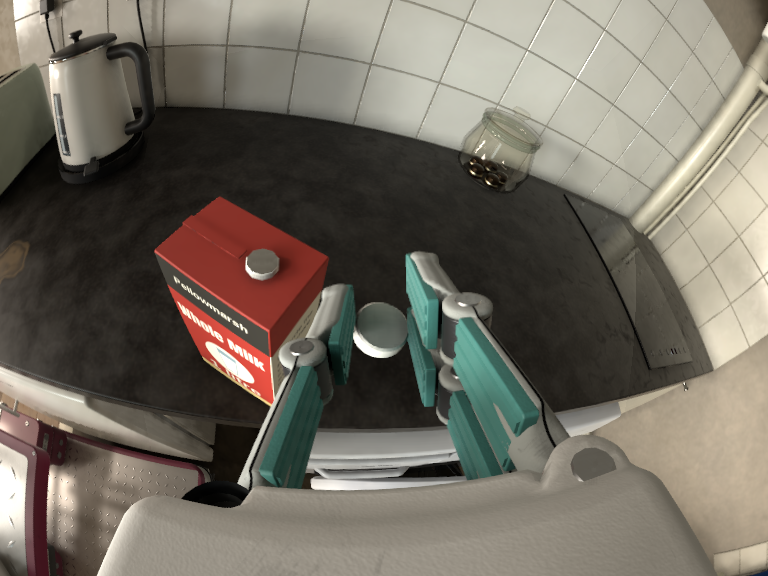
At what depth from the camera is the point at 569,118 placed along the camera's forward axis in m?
0.610

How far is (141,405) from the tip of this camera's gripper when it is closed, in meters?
0.276

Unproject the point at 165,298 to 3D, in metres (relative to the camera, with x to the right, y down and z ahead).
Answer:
(-0.245, 0.012, 0.303)

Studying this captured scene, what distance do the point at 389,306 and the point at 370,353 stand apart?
25mm

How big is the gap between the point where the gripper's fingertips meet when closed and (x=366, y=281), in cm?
27.0

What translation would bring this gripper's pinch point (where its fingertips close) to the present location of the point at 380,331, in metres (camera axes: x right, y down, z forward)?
(-0.001, 0.007, 0.014)

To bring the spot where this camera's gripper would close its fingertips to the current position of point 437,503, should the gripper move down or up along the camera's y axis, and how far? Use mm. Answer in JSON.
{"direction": "down", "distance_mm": 17}

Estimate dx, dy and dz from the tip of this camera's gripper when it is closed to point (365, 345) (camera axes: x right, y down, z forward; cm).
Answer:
(-0.7, 1.3, 1.0)

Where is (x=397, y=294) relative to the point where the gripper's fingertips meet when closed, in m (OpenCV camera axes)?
(0.018, -0.005, 0.271)

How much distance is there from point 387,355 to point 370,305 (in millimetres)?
25

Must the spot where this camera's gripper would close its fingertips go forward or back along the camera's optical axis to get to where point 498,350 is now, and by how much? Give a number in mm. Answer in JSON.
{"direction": "back", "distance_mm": 62}

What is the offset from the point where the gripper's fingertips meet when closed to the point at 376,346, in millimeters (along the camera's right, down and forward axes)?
(-2, 13, 9)

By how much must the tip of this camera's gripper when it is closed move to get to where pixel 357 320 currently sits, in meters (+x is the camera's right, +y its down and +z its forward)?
(-0.011, 0.002, 0.014)

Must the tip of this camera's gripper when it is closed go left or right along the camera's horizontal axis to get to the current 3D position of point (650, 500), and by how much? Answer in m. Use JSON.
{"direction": "right", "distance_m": 0.036}

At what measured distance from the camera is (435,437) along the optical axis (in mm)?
365

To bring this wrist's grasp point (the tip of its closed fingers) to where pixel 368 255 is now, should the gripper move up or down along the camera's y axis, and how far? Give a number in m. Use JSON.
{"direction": "up", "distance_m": 0.056}

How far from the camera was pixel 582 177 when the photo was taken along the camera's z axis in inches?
29.90

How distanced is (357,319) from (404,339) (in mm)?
23

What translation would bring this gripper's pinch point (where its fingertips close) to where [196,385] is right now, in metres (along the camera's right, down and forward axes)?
(-0.181, 0.082, 0.136)

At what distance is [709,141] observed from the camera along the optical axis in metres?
0.541
